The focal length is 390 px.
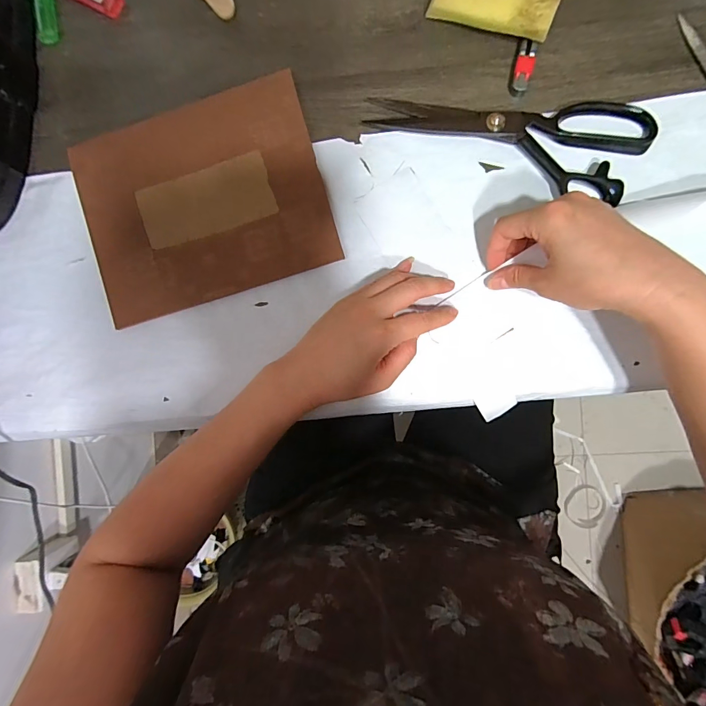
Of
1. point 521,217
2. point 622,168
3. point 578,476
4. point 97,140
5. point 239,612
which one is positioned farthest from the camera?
point 578,476

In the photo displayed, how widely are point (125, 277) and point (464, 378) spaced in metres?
0.34

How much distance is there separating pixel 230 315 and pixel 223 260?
52mm

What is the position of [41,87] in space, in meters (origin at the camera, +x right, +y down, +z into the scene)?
(-0.309, -0.263, 0.386)

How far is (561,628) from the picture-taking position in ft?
0.73

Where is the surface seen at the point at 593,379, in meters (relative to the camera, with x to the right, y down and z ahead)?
(0.218, 0.024, 0.353)

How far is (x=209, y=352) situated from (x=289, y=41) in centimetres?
30.7

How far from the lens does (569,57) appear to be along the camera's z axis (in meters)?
0.35

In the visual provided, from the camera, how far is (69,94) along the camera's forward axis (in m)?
0.39

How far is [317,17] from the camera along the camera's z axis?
36.8cm

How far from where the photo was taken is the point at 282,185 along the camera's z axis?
1.201 feet

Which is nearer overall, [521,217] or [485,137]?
[521,217]

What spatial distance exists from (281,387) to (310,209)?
0.562 ft

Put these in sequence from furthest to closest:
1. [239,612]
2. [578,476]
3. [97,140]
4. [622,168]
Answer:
[578,476] > [97,140] > [622,168] > [239,612]

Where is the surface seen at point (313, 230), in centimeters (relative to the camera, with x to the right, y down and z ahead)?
(-3.7, -11.4, 36.5)

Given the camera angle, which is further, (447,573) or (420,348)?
(420,348)

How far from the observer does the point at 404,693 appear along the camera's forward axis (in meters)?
0.19

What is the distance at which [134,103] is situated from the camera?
1.261 feet

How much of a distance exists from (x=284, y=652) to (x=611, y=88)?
50.0 cm

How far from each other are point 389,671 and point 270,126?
0.43 m

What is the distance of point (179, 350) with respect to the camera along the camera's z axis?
0.38m

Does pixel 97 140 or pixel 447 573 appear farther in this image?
pixel 97 140

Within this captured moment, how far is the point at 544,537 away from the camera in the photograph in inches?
18.18
